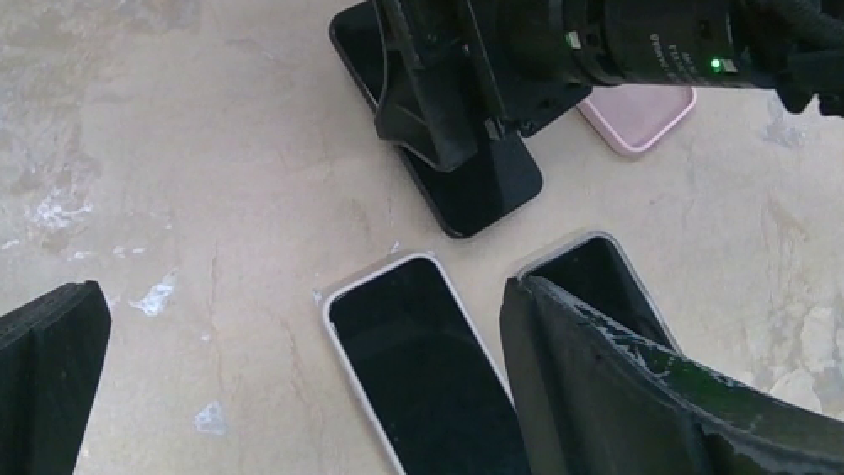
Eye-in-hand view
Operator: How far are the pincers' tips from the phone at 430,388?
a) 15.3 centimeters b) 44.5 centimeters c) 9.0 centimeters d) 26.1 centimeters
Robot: d
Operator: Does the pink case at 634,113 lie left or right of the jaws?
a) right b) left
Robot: a
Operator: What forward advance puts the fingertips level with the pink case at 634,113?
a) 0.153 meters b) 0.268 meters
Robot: b
